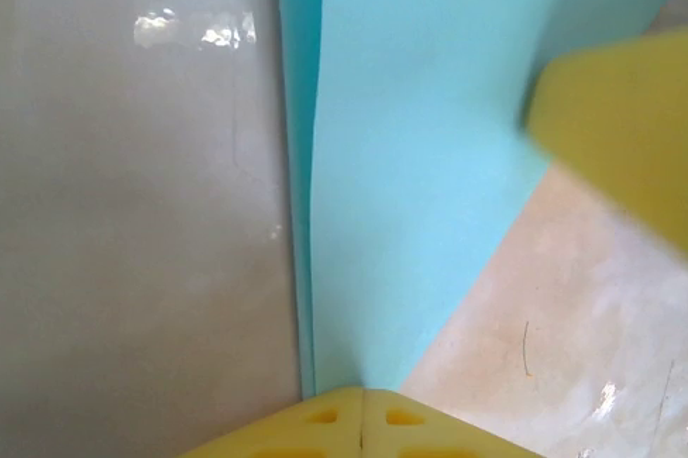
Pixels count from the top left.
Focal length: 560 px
Tell me the along-axis distance from the gripper's tips to the paper at (409, 83). Give it in m.
Answer:
0.009
how far is the paper at (409, 83) off the gripper centerline, left or right in m?
Answer:
0.006 right
